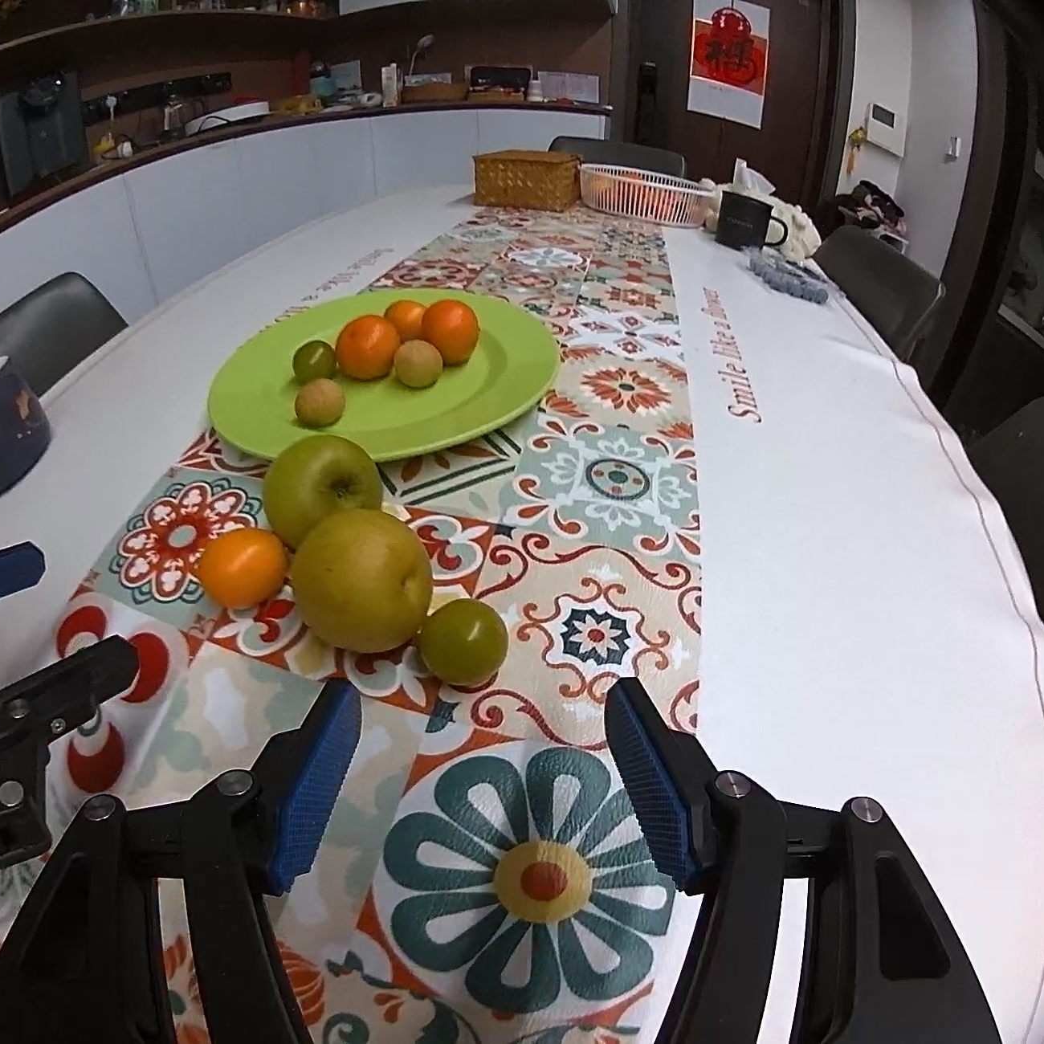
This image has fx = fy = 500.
farther object (the green plate | the black mug): the black mug
far object the yellow-green pear vs the white basket: the white basket
farther one between the wicker box and the green apple: the wicker box
estimated 3D distance, the wicker box at x=528, y=179 to the small green fruit at x=464, y=641: 82 cm
breadth of the small green fruit: 3 cm
